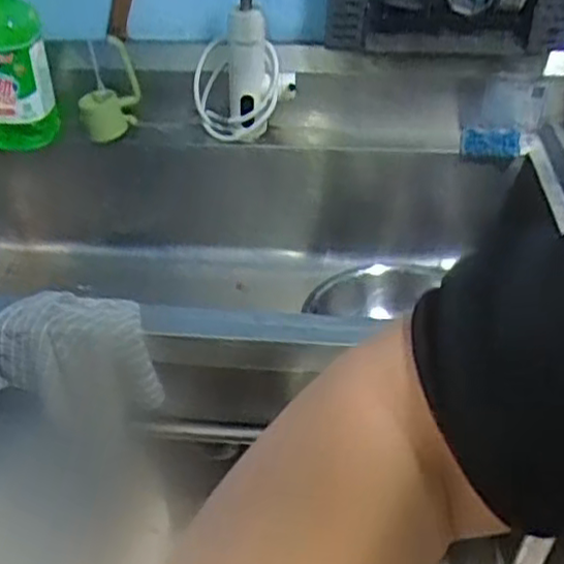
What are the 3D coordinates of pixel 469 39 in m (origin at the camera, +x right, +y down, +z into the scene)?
(0.314, -0.407, 1.288)

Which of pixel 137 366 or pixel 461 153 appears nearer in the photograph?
pixel 137 366

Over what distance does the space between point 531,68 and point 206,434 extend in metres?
0.744

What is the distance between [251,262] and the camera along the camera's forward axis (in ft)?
4.519

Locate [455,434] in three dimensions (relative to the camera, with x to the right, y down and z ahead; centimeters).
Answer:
(5.7, 5.0, 24.0)

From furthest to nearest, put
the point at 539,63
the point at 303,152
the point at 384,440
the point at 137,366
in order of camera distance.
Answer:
the point at 303,152
the point at 539,63
the point at 137,366
the point at 384,440

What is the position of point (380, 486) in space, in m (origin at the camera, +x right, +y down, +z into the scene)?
(0.034, 0.070, 0.245)

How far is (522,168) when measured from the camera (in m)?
1.118

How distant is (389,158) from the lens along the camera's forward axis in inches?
50.15

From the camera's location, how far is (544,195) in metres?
1.097

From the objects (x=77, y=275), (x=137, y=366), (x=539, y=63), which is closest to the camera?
(x=137, y=366)

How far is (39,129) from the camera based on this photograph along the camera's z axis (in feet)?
4.439

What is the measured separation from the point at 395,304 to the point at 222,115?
0.478m

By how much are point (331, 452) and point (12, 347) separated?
2.242ft

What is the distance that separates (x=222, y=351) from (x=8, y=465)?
53.6 centimetres

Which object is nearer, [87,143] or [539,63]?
[539,63]

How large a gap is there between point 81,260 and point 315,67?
599mm

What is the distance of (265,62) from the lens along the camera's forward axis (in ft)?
4.587

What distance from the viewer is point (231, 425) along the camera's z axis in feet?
3.344

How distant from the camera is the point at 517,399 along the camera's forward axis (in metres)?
0.228

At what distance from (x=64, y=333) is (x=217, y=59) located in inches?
30.76

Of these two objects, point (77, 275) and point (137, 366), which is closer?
point (137, 366)

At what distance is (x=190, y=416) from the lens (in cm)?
101.7
